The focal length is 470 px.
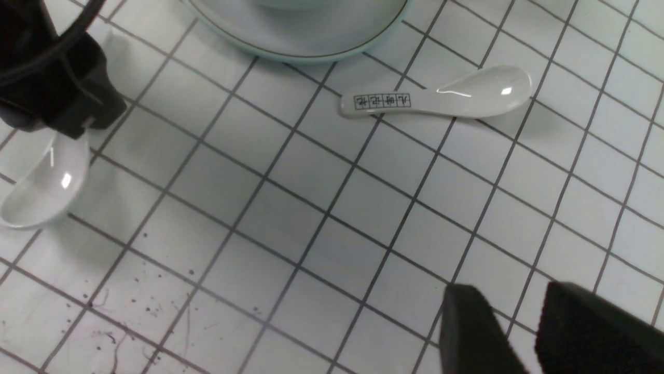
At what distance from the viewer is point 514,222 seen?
1.109ft

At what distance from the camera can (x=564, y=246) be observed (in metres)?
0.341

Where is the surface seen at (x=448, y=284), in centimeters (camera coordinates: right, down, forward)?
(7.3, 6.0, 31.8)

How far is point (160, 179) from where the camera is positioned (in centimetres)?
29.9

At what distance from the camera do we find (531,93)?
1.204 feet

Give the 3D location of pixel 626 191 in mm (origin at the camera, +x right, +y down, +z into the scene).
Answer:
(218, -3, 362)

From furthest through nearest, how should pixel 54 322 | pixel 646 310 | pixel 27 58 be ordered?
pixel 646 310
pixel 54 322
pixel 27 58

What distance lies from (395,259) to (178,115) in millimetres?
172

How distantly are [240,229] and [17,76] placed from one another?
0.144 m

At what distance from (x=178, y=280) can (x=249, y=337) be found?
5.5cm

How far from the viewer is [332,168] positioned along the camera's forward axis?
32.2 centimetres

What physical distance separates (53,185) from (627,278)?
1.288 feet

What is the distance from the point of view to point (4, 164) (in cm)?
28.4

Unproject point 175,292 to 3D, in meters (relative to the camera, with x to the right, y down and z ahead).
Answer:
(-0.100, 0.059, 0.285)

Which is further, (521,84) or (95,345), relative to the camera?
(521,84)

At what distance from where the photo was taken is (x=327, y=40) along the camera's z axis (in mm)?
331

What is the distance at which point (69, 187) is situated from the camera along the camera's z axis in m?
0.288

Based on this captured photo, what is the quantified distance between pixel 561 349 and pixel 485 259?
0.237 m

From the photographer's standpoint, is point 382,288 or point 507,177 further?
point 507,177

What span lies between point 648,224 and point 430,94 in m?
0.195

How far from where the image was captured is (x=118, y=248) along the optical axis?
0.934 ft

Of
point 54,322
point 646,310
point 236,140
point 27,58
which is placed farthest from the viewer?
point 646,310

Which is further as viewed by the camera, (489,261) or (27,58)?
(489,261)
